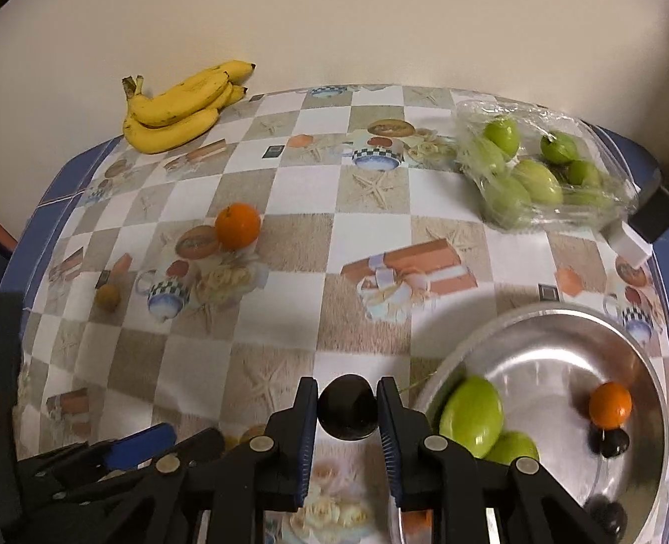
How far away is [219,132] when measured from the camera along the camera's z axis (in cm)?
37.8

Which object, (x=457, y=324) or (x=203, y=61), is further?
(x=203, y=61)

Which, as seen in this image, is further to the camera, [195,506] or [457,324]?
[457,324]

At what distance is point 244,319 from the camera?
231mm

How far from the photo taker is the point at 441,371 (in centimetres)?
16.3

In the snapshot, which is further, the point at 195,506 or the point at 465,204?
the point at 465,204

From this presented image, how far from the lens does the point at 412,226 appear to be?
0.829 ft

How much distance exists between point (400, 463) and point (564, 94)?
531 mm

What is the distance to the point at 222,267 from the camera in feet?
0.849

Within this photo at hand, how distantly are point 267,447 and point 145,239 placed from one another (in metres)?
0.307

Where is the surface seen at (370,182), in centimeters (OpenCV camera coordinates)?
(3.4, -8.6, 28.3)

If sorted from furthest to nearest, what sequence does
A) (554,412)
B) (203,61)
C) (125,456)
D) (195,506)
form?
(203,61), (554,412), (125,456), (195,506)

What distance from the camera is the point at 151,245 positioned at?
0.948ft

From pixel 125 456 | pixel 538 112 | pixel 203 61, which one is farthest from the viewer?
pixel 203 61

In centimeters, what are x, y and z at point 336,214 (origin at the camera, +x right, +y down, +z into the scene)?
(0.2, -5.2, 26.9)

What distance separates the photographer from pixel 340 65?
0.370 m

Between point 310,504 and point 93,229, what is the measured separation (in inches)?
16.63

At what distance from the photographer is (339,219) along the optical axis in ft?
0.872

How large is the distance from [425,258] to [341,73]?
0.323m

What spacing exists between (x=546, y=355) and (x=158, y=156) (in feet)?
1.706

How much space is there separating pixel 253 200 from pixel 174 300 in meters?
0.122

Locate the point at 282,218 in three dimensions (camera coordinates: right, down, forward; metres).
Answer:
(-0.048, -0.050, 0.275)

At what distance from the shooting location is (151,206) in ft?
1.049
